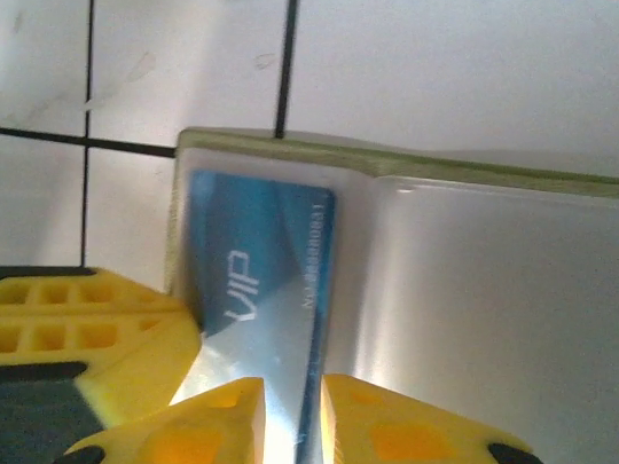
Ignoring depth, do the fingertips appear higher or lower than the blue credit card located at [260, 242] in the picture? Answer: lower
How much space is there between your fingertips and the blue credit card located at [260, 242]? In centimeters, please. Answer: about 4.5 cm
